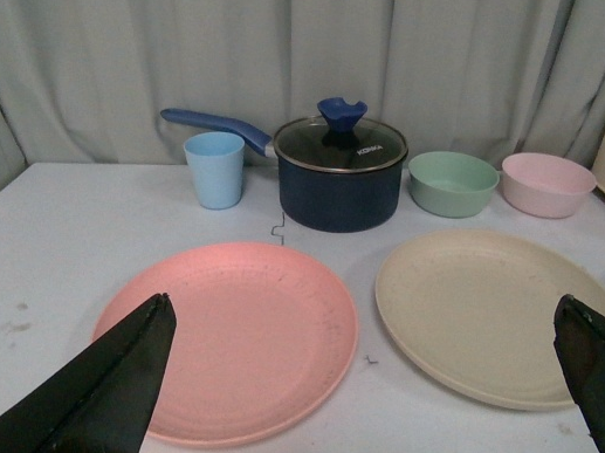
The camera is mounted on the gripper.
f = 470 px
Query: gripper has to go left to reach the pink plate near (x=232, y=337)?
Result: yes
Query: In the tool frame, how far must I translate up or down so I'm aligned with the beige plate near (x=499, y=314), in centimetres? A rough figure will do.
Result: 25 cm down
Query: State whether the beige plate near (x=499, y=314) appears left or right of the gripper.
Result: right
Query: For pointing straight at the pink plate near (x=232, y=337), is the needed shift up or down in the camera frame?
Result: down
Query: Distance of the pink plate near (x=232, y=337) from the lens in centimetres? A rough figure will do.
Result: ~42 cm
